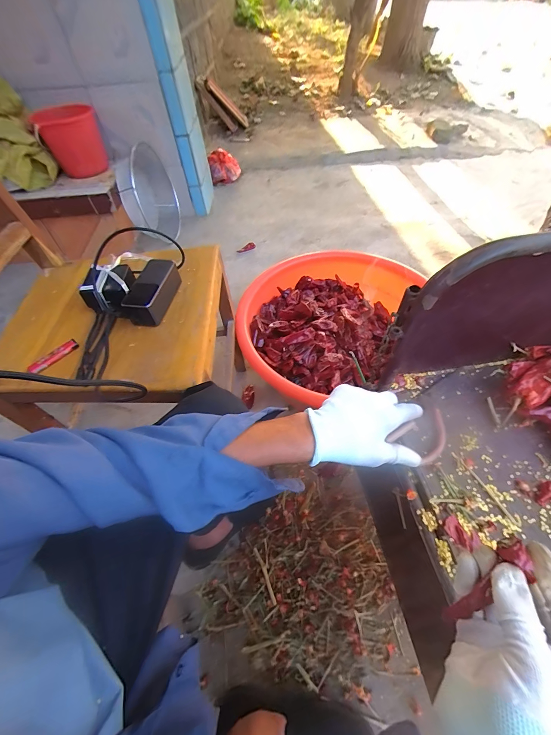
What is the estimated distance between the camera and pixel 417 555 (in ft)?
2.111

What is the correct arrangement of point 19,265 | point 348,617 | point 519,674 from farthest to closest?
point 19,265, point 348,617, point 519,674

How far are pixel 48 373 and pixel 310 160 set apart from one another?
1.985 metres

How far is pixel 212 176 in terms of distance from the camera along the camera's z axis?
169.9cm

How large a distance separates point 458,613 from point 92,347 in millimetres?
575

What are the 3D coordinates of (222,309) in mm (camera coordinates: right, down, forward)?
(-139, -151, 799)

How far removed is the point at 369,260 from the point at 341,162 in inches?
46.97

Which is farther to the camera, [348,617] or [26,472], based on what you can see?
[348,617]

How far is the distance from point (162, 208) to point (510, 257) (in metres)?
1.627

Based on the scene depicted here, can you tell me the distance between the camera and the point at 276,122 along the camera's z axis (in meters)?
2.179

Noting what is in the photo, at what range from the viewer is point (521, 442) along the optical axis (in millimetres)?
398

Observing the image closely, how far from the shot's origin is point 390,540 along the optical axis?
2.244 ft

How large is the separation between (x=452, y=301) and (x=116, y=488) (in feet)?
1.294

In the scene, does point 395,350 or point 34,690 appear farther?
point 395,350

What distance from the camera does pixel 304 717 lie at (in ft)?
1.688

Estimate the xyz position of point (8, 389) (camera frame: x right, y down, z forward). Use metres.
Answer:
(-0.425, 0.035, 0.488)

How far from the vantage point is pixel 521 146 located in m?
1.927

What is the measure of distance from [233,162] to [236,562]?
1904 millimetres

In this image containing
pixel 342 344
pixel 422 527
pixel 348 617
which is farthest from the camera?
pixel 342 344

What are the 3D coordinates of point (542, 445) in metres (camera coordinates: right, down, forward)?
(0.343, 0.100, 0.394)

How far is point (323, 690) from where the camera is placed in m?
0.559

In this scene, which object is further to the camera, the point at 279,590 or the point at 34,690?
the point at 279,590

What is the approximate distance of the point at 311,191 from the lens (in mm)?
1683
